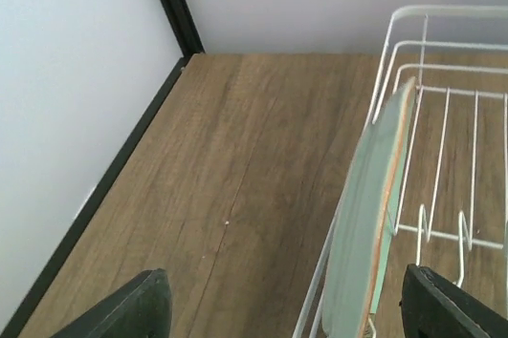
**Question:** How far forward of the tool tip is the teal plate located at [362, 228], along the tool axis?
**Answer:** 5.6 centimetres

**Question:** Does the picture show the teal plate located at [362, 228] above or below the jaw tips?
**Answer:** above

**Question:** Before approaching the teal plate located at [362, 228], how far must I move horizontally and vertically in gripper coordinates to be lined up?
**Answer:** right 3.2 centimetres, down 2.1 centimetres

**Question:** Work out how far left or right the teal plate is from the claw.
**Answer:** right 3.2 centimetres

